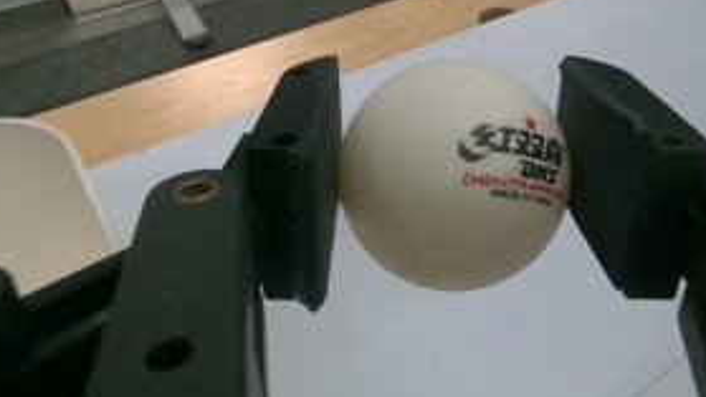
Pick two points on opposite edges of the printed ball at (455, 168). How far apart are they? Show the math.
Real span: about 4.3 cm
Edges: (455, 61), (455, 289)
Span in the image = 289 - 61 = 228 px
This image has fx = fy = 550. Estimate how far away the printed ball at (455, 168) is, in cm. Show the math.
Distance from the camera = focal length * real span / span in the image = 550 * 4.3 / 228 = 10.4 cm
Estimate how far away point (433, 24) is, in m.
0.54
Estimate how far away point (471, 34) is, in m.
0.49
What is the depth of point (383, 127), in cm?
10.1
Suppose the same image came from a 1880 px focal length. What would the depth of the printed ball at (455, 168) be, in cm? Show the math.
Distance from the camera = focal length * real span / span in the image = 1880 * 4.3 / 228 = 35.5 cm
